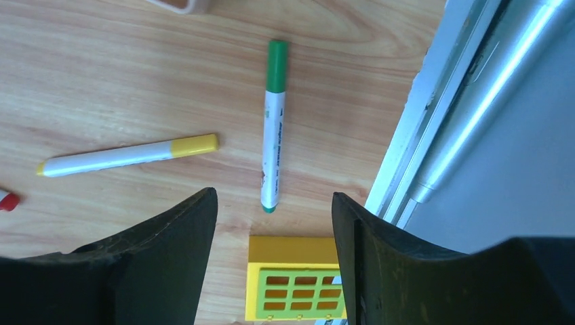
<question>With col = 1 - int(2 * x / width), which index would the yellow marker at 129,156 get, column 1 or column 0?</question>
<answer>Column 1</answer>
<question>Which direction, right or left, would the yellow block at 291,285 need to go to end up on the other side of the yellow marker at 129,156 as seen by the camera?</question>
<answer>Left</answer>
